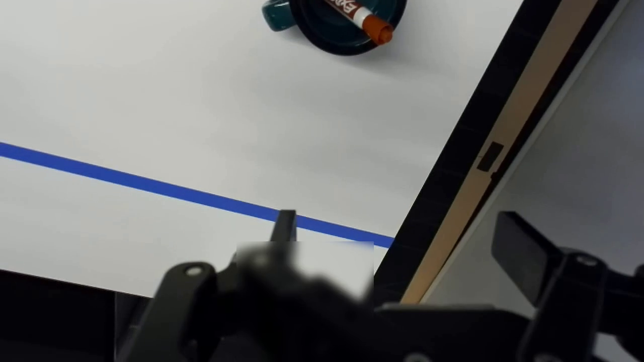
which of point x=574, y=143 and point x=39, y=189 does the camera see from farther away Point x=574, y=143.
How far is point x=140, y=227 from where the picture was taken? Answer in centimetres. 57cm.
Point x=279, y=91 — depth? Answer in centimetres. 45cm.
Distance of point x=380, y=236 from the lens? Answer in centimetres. 58cm.
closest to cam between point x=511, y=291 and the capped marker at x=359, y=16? The capped marker at x=359, y=16.
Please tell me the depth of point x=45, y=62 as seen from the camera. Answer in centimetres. 43cm.
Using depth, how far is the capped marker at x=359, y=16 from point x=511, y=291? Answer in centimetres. 111cm.
